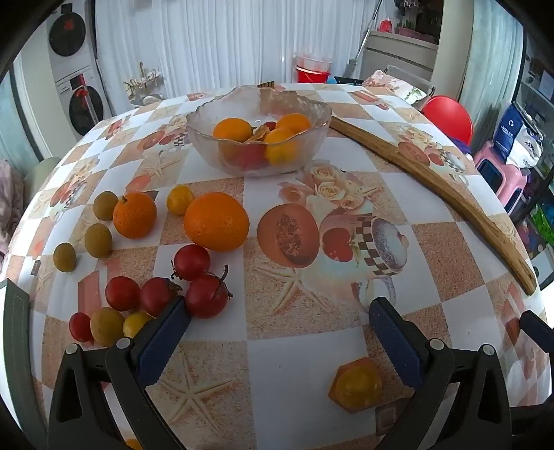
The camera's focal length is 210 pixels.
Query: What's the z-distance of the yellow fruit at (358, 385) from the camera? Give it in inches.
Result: 3.0in.
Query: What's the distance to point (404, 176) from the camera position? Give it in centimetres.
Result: 18.5cm.
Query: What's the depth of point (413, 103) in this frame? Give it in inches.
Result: 28.5in.
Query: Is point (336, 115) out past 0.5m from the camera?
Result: No.
